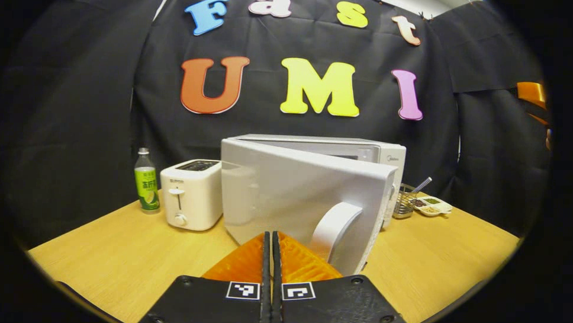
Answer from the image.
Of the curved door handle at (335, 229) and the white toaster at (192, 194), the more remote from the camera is the white toaster.
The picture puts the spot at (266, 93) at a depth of 731 mm.
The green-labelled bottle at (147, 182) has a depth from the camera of 395 mm.
